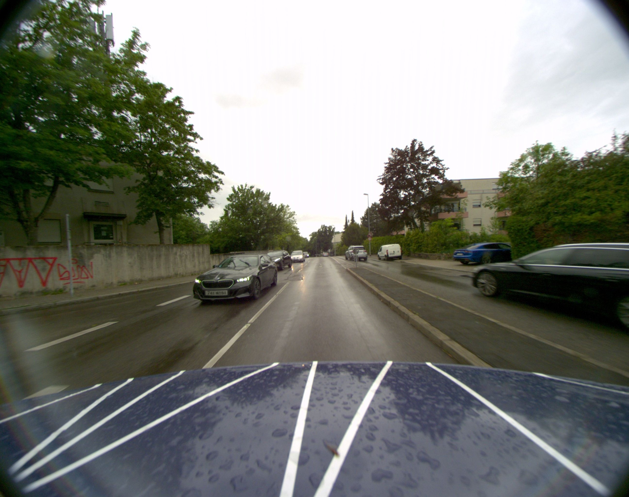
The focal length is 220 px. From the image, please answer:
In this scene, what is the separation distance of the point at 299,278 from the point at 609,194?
43.8 ft

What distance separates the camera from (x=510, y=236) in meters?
12.0

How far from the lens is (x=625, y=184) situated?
26.7 ft

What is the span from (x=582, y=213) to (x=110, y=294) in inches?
777

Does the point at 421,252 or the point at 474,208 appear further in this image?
the point at 474,208

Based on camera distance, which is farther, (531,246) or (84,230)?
(84,230)

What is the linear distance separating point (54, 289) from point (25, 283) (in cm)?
79

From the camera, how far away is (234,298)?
21.3ft

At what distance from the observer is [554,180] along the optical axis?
10625mm

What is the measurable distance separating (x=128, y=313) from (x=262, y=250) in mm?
35996

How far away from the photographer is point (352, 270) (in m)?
13.9

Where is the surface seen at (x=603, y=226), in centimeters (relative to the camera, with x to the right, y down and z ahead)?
(1053, -88, 808)

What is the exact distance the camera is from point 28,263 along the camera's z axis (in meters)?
8.44

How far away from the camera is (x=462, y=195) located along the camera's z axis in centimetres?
3050

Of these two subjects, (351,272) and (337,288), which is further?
(351,272)

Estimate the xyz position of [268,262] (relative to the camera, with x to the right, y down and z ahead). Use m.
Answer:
(-2.11, 0.52, 9.93)

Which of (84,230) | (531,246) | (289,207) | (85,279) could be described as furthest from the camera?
(289,207)

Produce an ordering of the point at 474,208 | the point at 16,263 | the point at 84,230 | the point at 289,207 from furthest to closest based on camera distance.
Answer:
the point at 289,207 → the point at 474,208 → the point at 84,230 → the point at 16,263

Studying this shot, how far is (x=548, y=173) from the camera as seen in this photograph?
36.0 feet

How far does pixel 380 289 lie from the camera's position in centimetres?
775

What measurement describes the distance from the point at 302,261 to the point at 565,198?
22.8 m

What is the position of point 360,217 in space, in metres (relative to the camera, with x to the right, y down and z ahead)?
(12.22, -9.18, 60.36)

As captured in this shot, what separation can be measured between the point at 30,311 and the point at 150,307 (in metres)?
3.75
